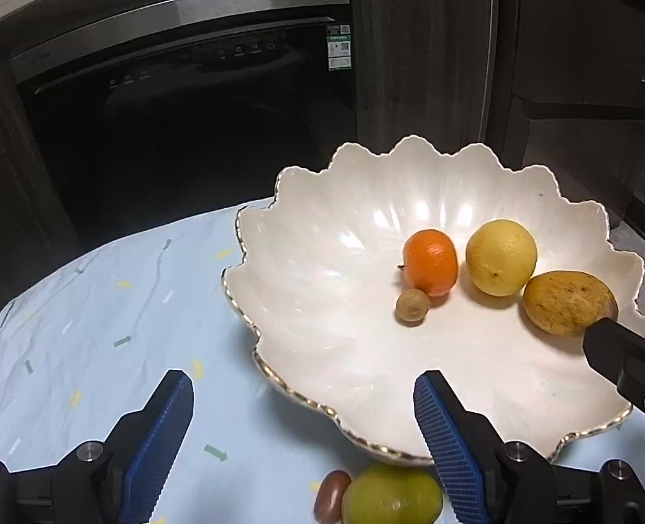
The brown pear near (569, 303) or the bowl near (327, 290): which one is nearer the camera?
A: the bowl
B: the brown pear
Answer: B
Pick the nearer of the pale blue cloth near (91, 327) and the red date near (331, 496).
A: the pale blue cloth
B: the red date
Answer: B
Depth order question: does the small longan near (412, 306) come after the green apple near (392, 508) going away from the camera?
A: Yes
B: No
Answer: A
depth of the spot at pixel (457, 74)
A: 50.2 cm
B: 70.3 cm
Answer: B
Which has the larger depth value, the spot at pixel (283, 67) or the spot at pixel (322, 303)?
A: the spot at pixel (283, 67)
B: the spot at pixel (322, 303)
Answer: A
